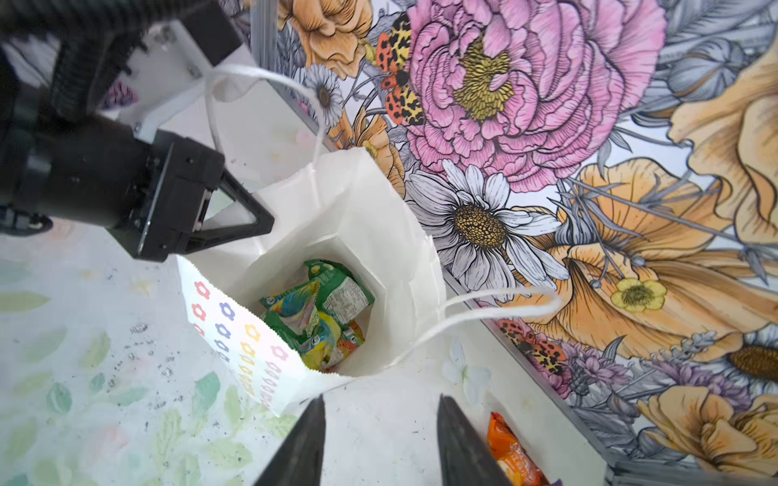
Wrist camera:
To get my fingers lined up with the orange packet @ (514, 461), which way and how far do I move sideways in inches? Round it.
Just about 8 in right.

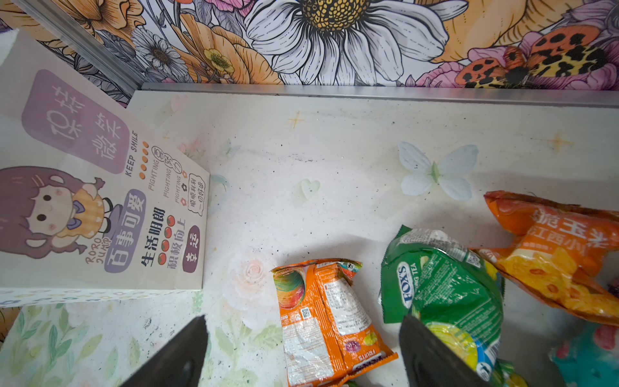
To get my fingers lined up with the green packet @ (439, 282), which way and how far do I move sideways in inches? Round it.
Just about 6 in right.

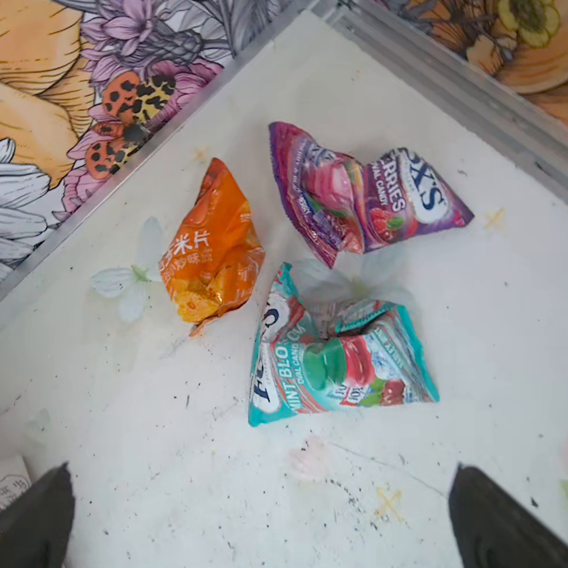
To get my fingers lined up with the purple packet @ (355, 206), which way and how far do I move sideways in inches? Round it.
Just about 3 in right.

